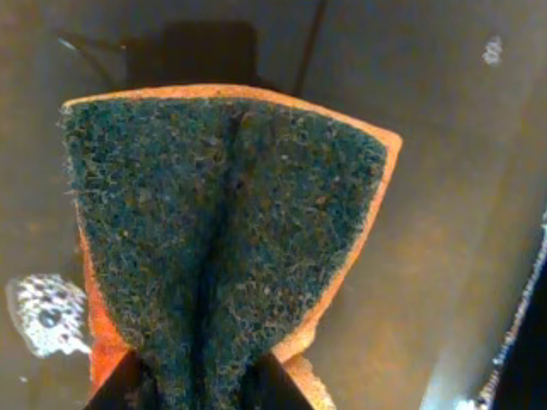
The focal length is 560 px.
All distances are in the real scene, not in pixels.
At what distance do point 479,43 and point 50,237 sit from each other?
110 millimetres

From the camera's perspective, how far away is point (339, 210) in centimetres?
9.5

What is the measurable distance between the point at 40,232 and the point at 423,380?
4.11 inches

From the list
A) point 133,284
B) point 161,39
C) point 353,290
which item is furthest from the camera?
point 353,290

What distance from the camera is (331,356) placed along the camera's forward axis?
14.6 cm

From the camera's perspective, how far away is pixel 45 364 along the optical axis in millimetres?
135

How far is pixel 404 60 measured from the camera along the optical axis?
13.0 cm

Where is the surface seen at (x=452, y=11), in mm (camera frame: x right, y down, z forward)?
(40, -44, 129)

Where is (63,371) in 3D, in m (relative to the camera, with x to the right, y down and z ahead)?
(-0.053, 0.042, 0.136)

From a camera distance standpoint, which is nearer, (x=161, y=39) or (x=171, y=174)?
(x=171, y=174)

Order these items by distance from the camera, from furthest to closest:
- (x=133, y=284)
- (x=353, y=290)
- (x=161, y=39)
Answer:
(x=353, y=290), (x=161, y=39), (x=133, y=284)

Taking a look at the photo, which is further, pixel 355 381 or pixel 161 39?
pixel 355 381

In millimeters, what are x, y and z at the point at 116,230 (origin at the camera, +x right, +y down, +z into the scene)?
(-27, 4, 91)

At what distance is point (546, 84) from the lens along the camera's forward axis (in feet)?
0.448

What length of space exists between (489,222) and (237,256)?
0.250 ft

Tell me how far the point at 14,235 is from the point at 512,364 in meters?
0.128

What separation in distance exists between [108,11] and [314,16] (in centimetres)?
4.6

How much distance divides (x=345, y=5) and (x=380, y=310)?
0.245 ft

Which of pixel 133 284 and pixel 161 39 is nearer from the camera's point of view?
pixel 133 284

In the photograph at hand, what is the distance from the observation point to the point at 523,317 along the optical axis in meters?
0.150

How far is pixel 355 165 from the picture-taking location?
9.6cm

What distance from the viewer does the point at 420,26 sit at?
129 millimetres

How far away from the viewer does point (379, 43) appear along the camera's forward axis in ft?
0.420
